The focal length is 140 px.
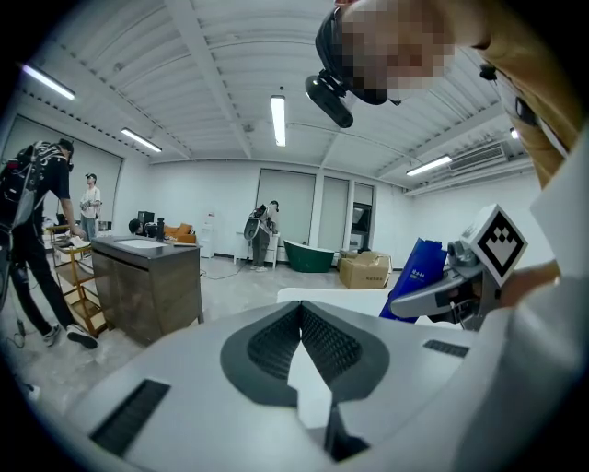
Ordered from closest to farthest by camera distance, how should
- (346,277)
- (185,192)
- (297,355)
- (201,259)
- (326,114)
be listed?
(297,355)
(326,114)
(346,277)
(201,259)
(185,192)

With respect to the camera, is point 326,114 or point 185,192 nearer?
point 326,114

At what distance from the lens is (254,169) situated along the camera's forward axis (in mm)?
3490

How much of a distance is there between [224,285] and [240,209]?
2.167 meters

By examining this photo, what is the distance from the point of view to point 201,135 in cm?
241.7

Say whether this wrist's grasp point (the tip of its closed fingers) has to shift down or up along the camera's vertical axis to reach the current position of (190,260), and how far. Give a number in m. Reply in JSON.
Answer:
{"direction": "down", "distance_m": 0.129}

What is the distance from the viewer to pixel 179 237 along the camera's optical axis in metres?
2.837

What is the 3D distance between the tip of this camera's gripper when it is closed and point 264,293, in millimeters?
1980

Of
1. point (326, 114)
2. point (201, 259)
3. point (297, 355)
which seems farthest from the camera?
point (201, 259)

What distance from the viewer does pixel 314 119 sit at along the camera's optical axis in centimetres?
199.6

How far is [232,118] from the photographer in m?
1.806

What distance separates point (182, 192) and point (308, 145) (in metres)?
3.711

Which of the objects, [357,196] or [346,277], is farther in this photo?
[357,196]

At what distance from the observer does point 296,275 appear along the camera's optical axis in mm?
2799

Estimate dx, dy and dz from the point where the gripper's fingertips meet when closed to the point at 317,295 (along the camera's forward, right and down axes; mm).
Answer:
(723, 125, 339)

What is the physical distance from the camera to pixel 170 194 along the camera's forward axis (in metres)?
3.233

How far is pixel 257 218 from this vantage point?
2724 millimetres

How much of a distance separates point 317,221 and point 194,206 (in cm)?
347.8

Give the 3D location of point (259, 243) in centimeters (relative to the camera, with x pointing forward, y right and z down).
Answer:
(278.9, -78.2, 20.7)

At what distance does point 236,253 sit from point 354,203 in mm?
3462

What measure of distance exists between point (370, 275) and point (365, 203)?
241.4cm

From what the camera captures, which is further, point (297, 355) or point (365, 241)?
point (365, 241)

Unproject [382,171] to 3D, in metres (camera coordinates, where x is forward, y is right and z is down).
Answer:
(3.257, 2.332, -1.718)

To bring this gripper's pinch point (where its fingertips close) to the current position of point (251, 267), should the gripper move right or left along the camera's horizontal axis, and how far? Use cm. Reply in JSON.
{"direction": "left", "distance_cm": 99.7}

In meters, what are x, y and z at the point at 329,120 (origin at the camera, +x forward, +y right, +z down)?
(1.971, 0.567, -1.962)

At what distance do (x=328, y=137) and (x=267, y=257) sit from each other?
114.06 inches

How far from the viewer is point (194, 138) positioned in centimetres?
247.9
